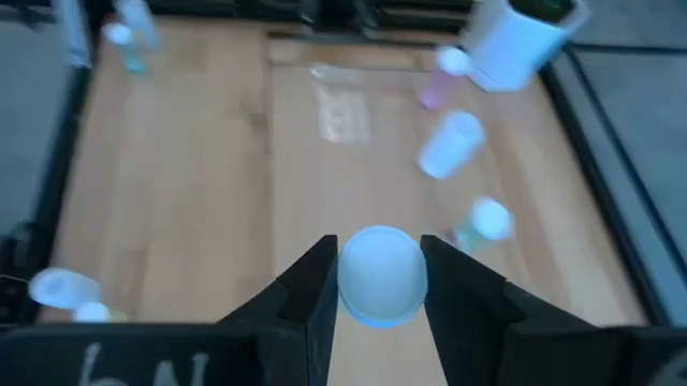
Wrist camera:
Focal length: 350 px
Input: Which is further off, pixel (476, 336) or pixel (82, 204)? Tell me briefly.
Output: Probably pixel (82, 204).
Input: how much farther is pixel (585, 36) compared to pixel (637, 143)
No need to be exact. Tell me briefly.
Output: 12 in farther.
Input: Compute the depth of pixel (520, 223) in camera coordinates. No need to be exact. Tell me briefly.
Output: 19 in, roughly.
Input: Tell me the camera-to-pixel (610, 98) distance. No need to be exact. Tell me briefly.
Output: The depth is 72 in.
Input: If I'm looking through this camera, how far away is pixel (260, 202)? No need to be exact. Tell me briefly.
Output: Looks like 17 in.
